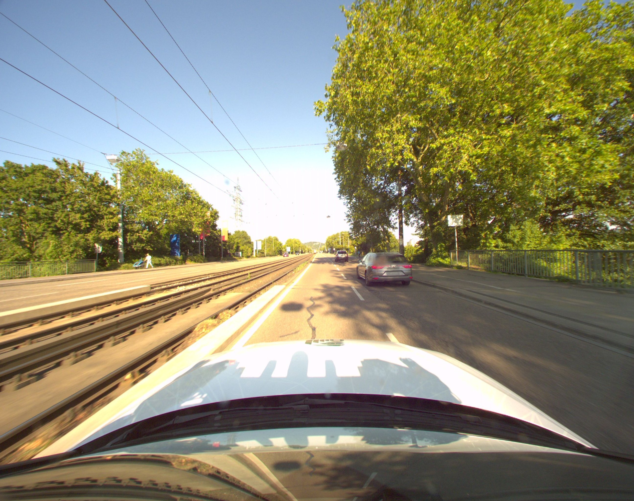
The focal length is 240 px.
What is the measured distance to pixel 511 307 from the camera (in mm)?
5744

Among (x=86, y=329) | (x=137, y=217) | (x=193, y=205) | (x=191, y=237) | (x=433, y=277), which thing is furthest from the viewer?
(x=191, y=237)

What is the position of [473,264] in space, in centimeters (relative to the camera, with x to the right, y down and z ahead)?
(1010, 101, 1577)

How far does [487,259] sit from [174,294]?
17427 mm

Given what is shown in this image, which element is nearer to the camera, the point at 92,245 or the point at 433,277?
the point at 433,277

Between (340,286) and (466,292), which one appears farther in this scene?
(340,286)

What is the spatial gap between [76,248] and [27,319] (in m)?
20.7

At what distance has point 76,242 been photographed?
69.8 feet

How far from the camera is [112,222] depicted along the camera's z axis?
24.7 metres

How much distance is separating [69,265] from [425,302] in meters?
28.4

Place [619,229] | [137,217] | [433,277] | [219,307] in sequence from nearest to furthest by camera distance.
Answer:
[219,307]
[433,277]
[619,229]
[137,217]

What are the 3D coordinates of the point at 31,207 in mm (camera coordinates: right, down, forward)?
(-26941, -3831, 22061)

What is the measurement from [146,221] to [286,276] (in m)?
23.0

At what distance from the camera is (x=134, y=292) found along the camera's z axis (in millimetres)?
9884

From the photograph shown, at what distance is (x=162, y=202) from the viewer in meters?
34.3

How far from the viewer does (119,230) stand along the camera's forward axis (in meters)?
27.1

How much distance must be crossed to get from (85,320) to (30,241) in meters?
30.0

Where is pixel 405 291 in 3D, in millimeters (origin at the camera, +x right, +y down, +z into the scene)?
(3133, 1565, 8875)

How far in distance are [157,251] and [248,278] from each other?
27.6m

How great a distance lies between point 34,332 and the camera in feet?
18.4

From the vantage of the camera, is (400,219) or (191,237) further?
(191,237)

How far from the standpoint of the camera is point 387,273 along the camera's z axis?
29.1 feet

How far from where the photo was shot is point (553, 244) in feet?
43.7
